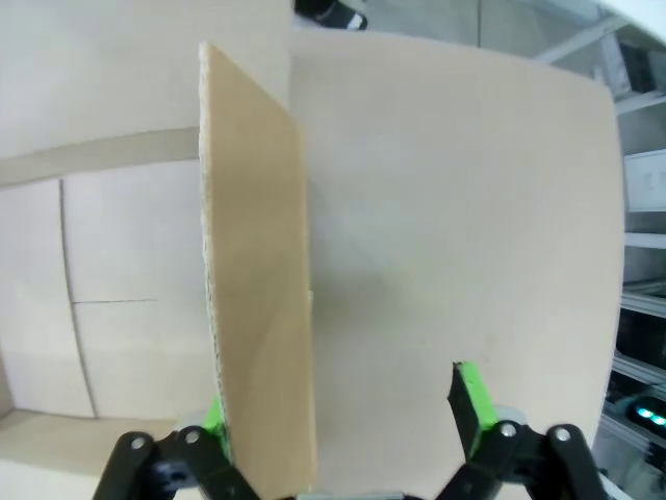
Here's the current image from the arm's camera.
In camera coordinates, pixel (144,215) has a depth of 12.2 inches.
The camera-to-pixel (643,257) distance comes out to 50.1 inches.
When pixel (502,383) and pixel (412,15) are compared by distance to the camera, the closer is pixel (502,383).
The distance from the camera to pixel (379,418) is 14.1 inches.
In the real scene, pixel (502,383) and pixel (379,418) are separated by 5.7 inches, point to point.
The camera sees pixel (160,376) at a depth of 12.7 inches.
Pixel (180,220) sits 12.4 inches from the camera.
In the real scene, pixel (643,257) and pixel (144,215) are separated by 72.2 inches, point to point.
